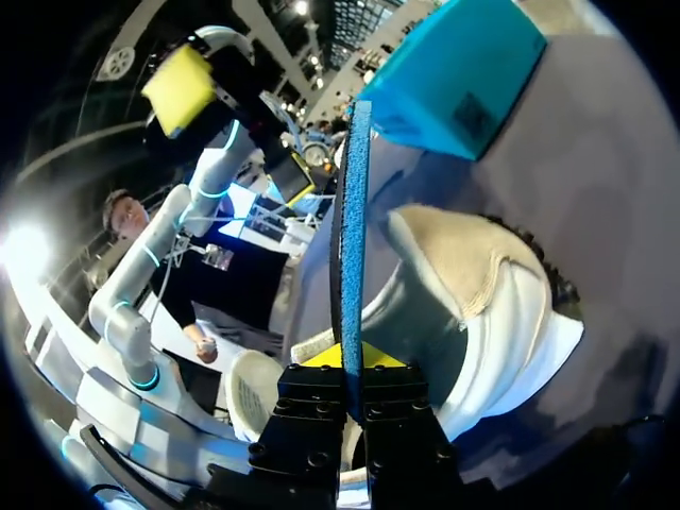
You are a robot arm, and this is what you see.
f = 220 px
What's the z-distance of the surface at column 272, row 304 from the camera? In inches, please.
around 34.5 inches
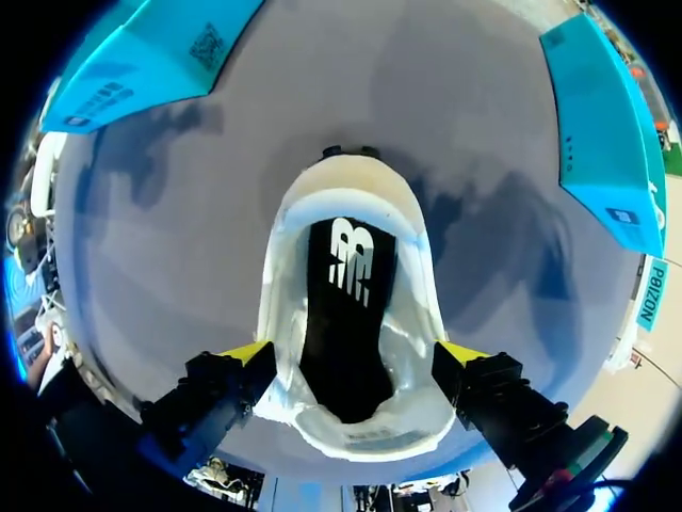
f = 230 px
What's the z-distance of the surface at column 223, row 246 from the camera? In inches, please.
around 7.1 inches
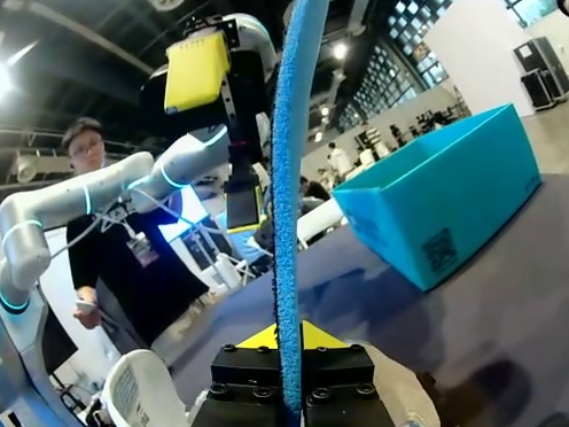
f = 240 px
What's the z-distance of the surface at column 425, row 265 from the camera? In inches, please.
around 9.6 inches
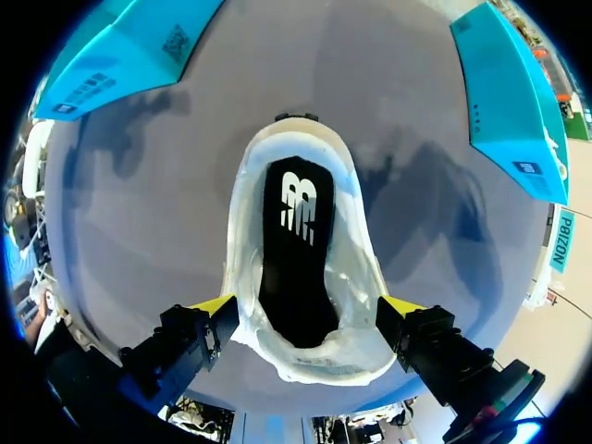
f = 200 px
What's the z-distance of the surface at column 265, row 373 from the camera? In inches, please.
around 10.0 inches
